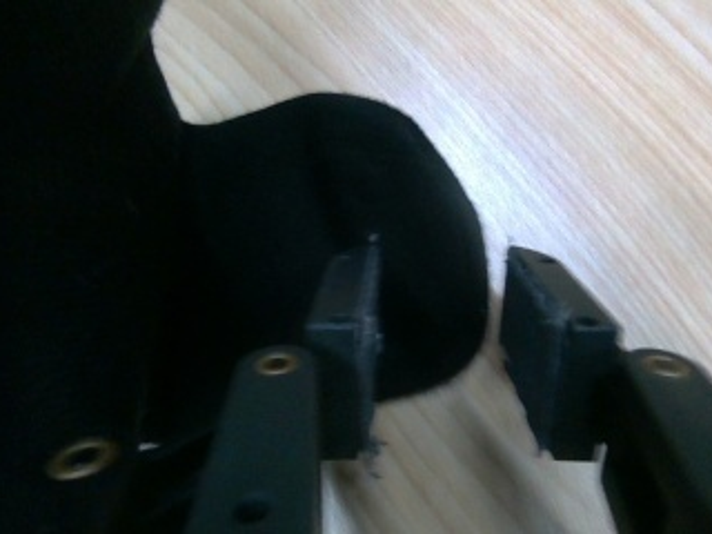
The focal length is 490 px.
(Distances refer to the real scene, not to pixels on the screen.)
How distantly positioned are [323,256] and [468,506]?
6.0cm

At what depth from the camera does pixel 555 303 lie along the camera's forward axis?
0.07 meters

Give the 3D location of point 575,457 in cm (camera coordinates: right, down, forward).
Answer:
(3.4, 3.0, 7.3)

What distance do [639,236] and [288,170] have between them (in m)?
0.09

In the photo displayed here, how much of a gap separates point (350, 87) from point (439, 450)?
98 millimetres

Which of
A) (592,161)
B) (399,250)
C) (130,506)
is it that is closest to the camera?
(130,506)

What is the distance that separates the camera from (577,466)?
9.8 centimetres

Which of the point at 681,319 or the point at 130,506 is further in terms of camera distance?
the point at 681,319

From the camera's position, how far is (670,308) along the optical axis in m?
0.11

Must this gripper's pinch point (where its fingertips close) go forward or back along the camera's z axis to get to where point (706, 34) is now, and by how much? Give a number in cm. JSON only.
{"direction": "forward", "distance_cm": 1.8}

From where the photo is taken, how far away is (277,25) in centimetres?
14.7

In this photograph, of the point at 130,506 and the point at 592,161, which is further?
the point at 592,161

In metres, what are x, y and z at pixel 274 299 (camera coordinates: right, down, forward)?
(-0.016, 0.007, 0.100)

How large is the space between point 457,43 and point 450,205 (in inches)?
2.43

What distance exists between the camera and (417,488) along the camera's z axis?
10.1 centimetres

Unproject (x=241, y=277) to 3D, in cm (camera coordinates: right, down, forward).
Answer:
(-2.3, 0.2, 10.2)

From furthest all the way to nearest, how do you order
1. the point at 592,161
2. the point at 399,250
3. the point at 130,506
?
1. the point at 592,161
2. the point at 399,250
3. the point at 130,506

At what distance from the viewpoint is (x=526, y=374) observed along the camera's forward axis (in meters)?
0.08

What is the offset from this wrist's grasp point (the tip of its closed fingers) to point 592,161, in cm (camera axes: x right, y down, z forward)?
(4.4, -3.4, 0.9)

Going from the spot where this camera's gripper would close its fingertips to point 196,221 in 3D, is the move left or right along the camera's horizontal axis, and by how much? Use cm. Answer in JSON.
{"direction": "left", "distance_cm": 5.1}

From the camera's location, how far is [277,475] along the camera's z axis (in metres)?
0.05

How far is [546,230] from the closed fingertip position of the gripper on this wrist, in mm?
34

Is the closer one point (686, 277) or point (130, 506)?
point (130, 506)

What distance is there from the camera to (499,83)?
0.431 ft

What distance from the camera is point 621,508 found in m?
0.06

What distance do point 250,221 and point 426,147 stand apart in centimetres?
4.7

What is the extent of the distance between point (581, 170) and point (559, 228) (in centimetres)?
1.8
